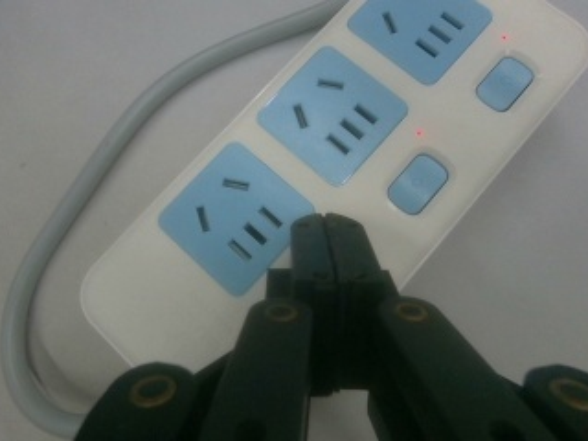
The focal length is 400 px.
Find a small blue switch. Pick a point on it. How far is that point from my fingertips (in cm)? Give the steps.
Where the fingertips would meet: at (319, 243), depth ≈ 11.2 cm
Small blue switch: at (508, 78), depth ≈ 12.0 cm
Ahead = object depth - fingertip depth = 12.0 - 11.2 = 0.8 cm
Right of the fingertips ≈ 5.8 cm
Down from the fingertips ≈ -5.0 cm
Total distance = √(ahead² + right² + down²) = √(0.8² + 5.8² + (-5.0)²) = 7.7 cm
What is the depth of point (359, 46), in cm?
12.4
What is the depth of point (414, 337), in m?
0.063
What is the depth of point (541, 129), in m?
0.147
